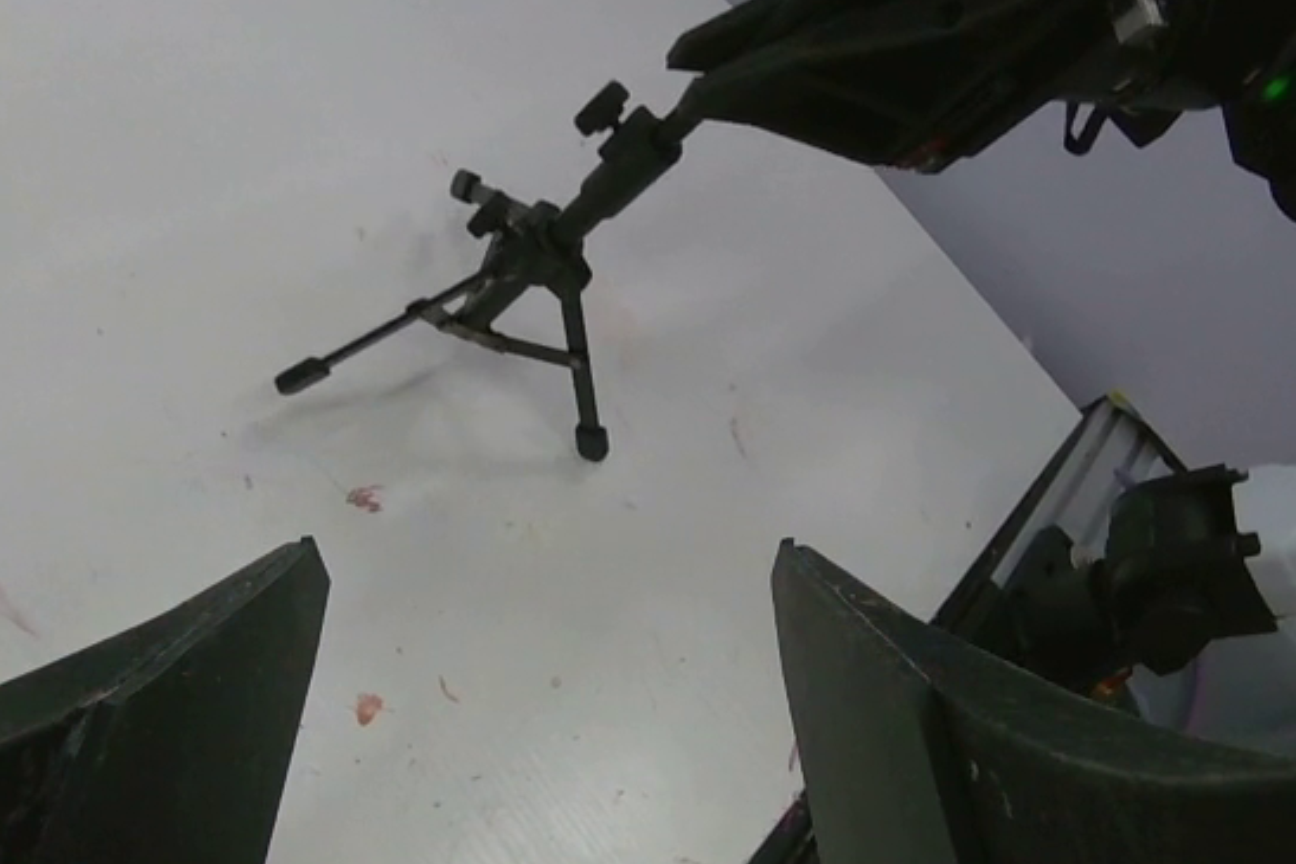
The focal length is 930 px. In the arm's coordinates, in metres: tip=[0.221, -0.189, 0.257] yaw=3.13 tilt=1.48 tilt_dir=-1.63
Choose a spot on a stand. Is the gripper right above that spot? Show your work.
Stand: pixel (536, 249)
Going straight down, the gripper lands at: (261, 844)
Error right in the image ≈ 0.048 m
Error up in the image ≈ 0.218 m
Image right, in the arm's axes = (cos(yaw), sin(yaw)) = (cos(3.13), sin(3.13)) = (-1.000, 0.012)
Image up, in the arm's axes = (-sin(yaw), cos(yaw)) = (-0.012, -1.000)
Move = error right × image right + error up × image up = 0.048 × (-1.000, 0.012) + 0.218 × (-0.012, -1.000) = (-0.051, -0.217) m
New position = tip + move = (0.221, -0.189) + (-0.051, -0.217) = (0.170, -0.406) m
Length of the move = √((-0.051)² + (-0.217)²) = 0.223 m
Lined up (within 0.02 m)? 0.223 ≥ 0.02, so no
